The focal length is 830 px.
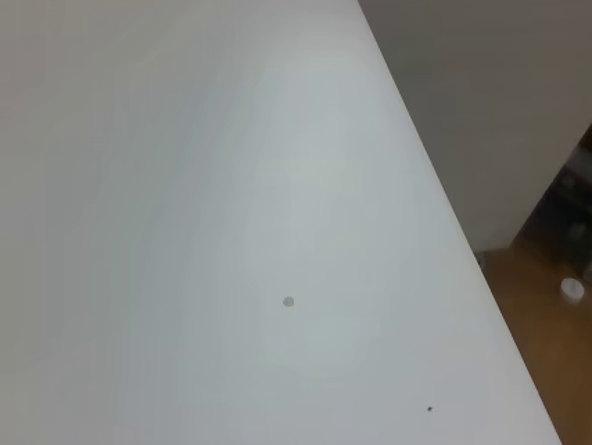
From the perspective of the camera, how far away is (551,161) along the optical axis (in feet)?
4.85

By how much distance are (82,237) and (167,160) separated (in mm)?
75

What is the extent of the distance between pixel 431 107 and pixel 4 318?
94.3 cm

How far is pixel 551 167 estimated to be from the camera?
1492mm

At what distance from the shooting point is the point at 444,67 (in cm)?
118.5

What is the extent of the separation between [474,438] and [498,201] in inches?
46.96

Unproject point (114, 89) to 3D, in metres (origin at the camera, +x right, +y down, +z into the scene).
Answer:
(-0.114, -0.084, 0.522)

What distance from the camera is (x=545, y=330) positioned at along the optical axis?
1703mm

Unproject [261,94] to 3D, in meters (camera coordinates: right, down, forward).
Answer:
(-0.022, -0.082, 0.538)

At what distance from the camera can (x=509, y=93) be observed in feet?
4.20

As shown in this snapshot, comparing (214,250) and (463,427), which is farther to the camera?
(214,250)

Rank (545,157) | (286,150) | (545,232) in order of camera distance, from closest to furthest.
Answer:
1. (286,150)
2. (545,157)
3. (545,232)

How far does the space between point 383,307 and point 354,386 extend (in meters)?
0.05

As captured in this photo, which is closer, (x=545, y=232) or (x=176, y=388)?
(x=176, y=388)

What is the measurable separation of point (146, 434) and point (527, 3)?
35.94 inches

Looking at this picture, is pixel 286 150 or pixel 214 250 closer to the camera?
pixel 214 250

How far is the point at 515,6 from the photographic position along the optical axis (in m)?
1.12

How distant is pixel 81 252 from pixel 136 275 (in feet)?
0.11

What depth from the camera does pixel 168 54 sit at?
55.1 centimetres

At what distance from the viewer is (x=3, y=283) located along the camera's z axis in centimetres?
41.7

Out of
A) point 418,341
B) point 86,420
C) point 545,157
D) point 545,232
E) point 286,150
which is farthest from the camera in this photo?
point 545,232

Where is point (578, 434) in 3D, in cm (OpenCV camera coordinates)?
(51.5, 38.8, 155.8)

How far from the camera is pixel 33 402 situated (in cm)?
37.8
